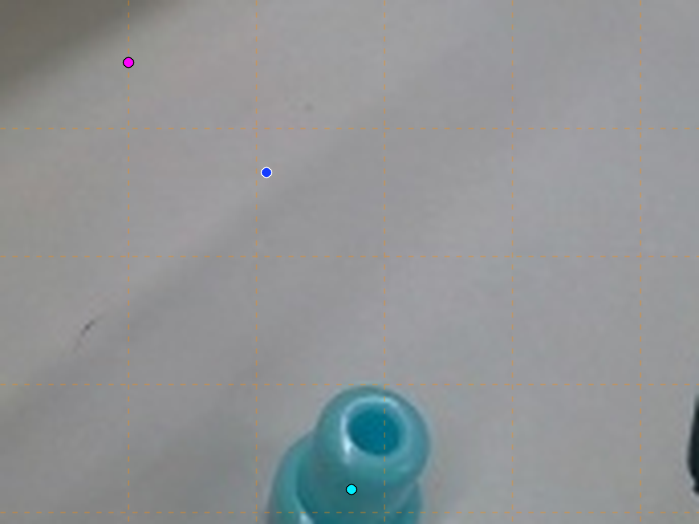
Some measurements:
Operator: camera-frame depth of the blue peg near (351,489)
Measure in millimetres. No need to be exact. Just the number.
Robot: 140
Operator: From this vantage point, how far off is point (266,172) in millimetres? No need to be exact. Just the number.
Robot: 218
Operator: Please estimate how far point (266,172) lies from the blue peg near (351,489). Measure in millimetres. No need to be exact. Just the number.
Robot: 99
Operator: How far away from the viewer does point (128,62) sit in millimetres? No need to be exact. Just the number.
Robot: 233
